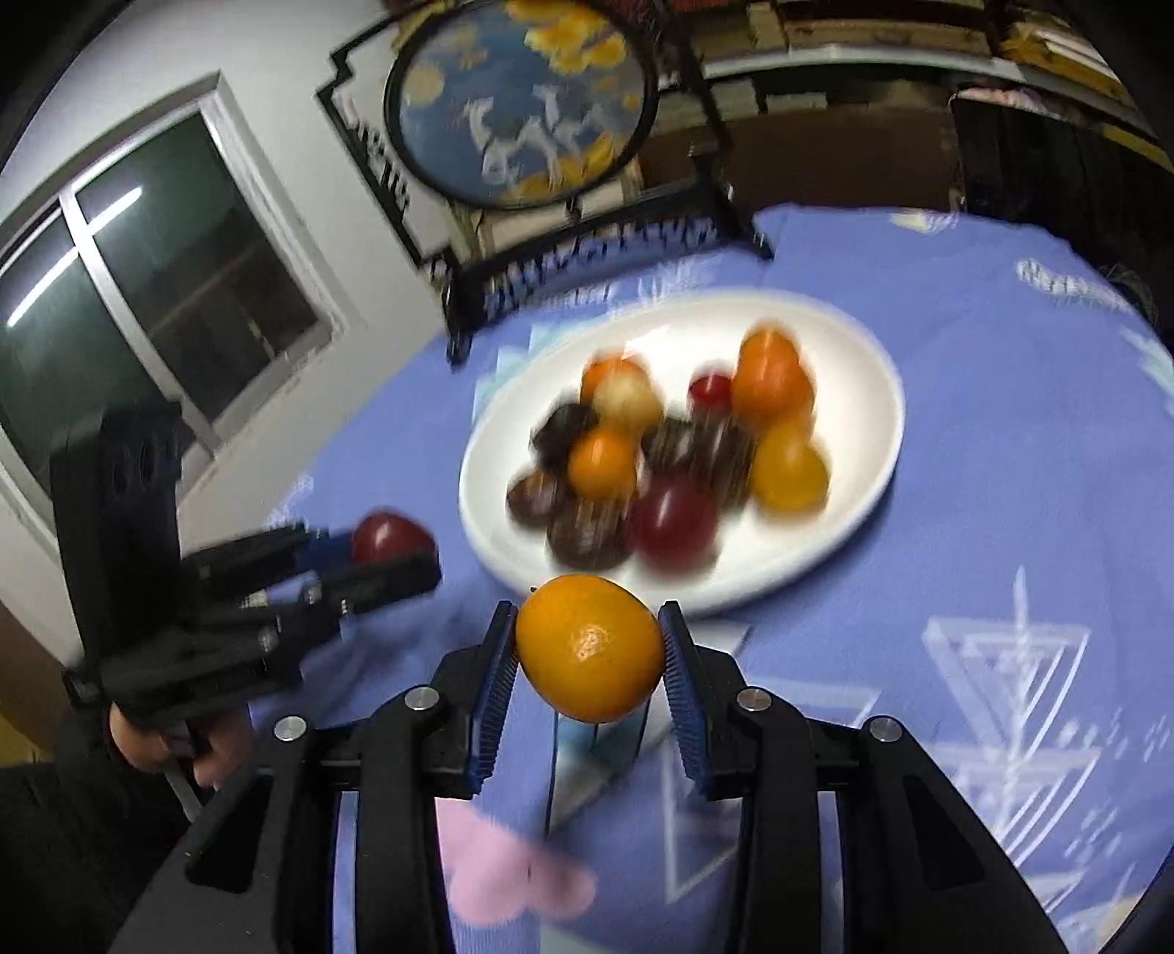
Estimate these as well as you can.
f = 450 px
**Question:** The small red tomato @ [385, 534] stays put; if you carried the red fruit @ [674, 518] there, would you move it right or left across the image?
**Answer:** left

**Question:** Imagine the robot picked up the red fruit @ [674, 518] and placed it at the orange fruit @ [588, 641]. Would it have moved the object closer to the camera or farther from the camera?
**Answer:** closer

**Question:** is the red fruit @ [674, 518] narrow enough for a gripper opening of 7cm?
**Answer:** yep

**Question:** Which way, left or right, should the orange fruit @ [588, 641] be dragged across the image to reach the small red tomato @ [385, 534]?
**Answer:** left

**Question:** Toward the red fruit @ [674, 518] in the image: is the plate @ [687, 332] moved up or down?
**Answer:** down

